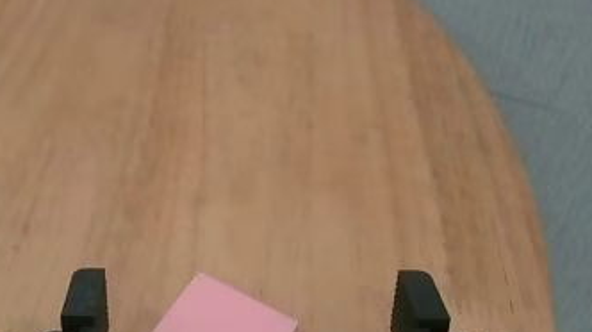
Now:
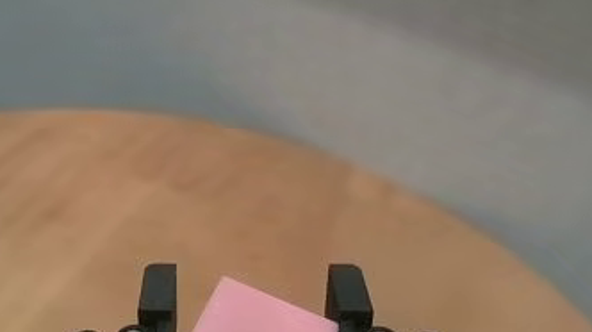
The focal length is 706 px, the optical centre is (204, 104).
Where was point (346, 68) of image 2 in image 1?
out of view
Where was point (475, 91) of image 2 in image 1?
out of view
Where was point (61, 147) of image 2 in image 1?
out of view
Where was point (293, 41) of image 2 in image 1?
out of view
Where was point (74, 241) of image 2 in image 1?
out of view
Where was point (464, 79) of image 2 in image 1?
out of view
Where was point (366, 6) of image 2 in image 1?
out of view
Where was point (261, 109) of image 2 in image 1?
out of view
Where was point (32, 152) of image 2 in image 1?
out of view
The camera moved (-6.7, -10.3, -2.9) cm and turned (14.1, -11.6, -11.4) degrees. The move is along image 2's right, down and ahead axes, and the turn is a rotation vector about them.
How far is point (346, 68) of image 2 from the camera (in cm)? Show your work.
In image 1: out of view, so can't triangulate
Estimated depth ≈ 54.1 cm
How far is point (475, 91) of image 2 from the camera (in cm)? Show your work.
In image 1: out of view, so can't triangulate
Estimated depth ≈ 48.6 cm
